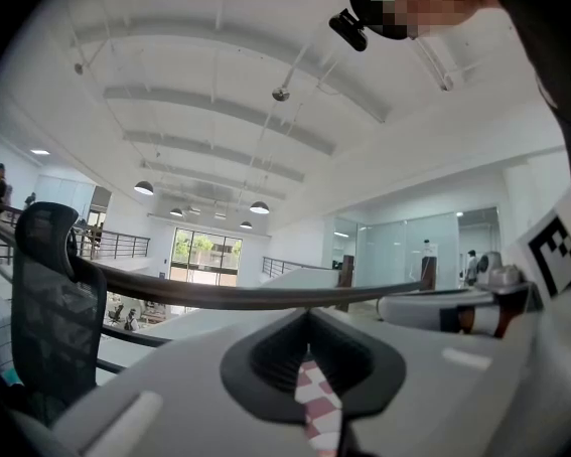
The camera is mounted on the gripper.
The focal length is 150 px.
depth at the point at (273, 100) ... 7.7 feet
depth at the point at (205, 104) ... 7.7 feet
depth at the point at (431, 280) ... 3.8 feet
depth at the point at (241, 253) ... 20.3 feet
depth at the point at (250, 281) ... 19.9 feet
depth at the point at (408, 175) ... 5.5 feet
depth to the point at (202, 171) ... 15.5 feet
